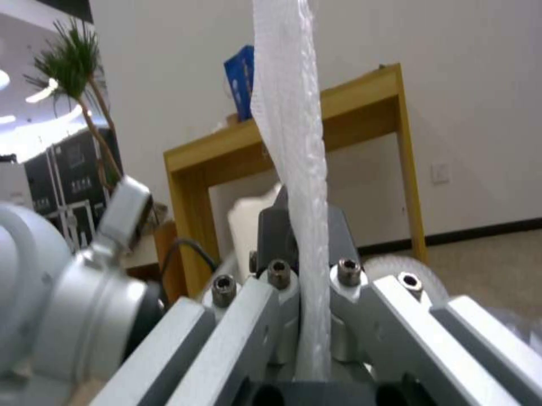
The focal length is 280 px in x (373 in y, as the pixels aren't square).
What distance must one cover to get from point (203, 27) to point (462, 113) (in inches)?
66.01

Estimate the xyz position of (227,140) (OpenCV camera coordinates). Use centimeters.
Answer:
(-23.7, -25.7, 149.5)

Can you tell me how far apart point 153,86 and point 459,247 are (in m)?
2.206

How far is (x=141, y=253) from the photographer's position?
1673 mm

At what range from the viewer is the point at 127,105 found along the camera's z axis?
7.185 ft

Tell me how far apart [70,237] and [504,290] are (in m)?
2.979

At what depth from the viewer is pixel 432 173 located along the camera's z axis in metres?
1.645

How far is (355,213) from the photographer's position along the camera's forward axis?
1768 millimetres

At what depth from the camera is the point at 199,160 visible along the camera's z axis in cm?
156.1

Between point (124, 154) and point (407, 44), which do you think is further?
point (124, 154)

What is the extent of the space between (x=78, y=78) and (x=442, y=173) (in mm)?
2898

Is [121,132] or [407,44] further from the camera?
[121,132]

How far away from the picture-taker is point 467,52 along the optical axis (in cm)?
150.6

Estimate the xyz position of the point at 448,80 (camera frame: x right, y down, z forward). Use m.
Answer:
(1.004, -0.524, 1.553)

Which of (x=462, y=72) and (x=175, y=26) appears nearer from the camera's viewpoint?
(x=462, y=72)

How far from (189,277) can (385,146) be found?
4.347 ft

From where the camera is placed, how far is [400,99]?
1.230 metres

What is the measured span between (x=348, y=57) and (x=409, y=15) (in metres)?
0.364

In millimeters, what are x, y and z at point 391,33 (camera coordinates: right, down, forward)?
(704, -751, 1607)

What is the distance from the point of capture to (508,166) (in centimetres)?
152.0

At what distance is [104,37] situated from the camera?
2181 mm

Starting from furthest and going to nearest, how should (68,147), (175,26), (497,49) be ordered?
(68,147)
(175,26)
(497,49)

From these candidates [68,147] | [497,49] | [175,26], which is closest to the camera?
[497,49]
